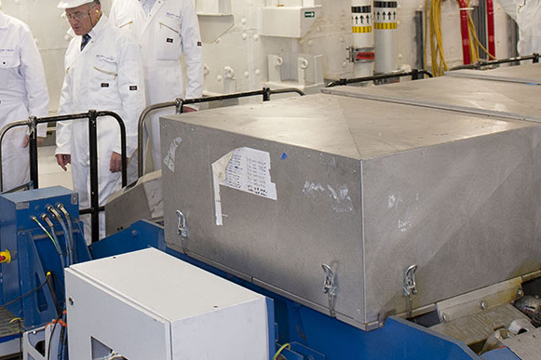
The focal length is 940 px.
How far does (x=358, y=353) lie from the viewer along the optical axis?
2569 millimetres

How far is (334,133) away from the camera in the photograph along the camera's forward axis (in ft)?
8.86

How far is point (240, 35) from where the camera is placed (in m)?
7.77

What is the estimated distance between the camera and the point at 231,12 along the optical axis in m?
7.22

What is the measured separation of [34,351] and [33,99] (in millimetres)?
2052

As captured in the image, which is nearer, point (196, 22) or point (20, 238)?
point (20, 238)

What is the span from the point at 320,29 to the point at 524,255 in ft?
19.1

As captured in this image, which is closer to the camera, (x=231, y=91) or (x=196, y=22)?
(x=196, y=22)

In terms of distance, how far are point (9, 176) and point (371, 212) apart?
360 cm

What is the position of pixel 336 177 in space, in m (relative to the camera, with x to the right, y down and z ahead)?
(0.17, -0.01, 2.41)

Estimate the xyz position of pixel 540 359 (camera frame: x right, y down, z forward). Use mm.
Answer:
(667, 444, 2369)

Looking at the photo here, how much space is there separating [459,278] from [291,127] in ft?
2.19

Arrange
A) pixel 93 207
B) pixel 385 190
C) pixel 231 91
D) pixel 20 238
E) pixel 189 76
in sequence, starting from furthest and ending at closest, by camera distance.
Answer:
1. pixel 231 91
2. pixel 189 76
3. pixel 93 207
4. pixel 20 238
5. pixel 385 190

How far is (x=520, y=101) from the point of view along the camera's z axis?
3.13 meters

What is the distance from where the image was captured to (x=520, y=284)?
2776 millimetres

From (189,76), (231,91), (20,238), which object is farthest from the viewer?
(231,91)

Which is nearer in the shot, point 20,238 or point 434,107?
point 434,107

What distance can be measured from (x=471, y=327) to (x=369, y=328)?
1.16 feet

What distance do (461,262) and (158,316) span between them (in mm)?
834

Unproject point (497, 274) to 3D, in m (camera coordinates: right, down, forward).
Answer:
(0.64, 0.27, 2.69)

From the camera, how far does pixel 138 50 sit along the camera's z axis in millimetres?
5245

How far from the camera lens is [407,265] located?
8.04 ft

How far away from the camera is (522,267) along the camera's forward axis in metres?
2.75
